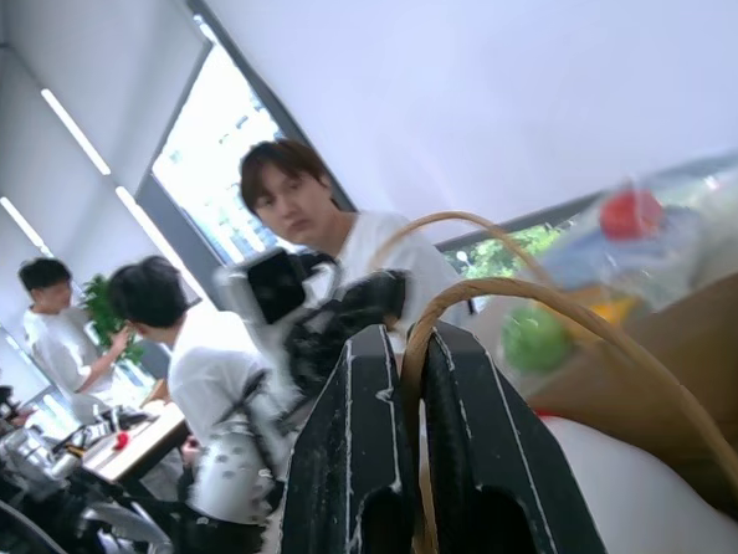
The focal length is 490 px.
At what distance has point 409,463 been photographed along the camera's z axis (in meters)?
0.062

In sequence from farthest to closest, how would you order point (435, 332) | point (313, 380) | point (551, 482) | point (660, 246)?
point (660, 246) → point (313, 380) → point (435, 332) → point (551, 482)

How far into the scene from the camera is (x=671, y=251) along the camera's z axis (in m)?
0.453

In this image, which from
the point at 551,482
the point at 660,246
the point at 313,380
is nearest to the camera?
the point at 551,482

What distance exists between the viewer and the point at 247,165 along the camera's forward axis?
0.951 m

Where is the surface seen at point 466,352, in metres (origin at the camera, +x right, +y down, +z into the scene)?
(0.016, 0.012, 0.080)

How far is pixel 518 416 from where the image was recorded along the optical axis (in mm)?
68

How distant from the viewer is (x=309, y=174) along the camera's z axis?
955 mm

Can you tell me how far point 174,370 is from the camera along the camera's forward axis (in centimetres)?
117.1

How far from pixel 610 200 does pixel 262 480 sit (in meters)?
0.475

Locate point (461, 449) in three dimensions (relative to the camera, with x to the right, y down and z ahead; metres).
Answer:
(0.012, 0.023, 0.064)

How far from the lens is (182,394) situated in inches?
45.77

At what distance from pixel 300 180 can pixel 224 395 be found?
55.6 cm

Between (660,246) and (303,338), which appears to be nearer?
(303,338)

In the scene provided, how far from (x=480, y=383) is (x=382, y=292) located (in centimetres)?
17.9

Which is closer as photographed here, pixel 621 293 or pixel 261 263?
pixel 261 263

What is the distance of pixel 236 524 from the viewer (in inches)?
12.84

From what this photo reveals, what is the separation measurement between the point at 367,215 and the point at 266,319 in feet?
2.271

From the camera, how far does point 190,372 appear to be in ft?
3.777

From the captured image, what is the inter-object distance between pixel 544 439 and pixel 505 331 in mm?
487

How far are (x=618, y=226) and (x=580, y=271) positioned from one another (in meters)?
0.065

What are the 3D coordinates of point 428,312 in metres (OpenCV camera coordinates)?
(0.011, 0.007, 0.093)

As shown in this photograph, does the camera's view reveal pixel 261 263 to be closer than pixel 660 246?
Yes
